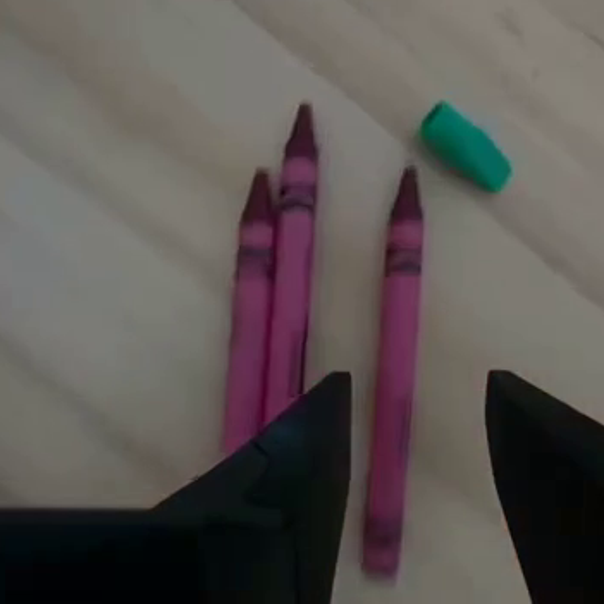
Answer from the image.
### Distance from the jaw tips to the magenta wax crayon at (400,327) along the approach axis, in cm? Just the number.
1.9

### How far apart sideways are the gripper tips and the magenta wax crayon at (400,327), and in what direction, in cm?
0.4 left

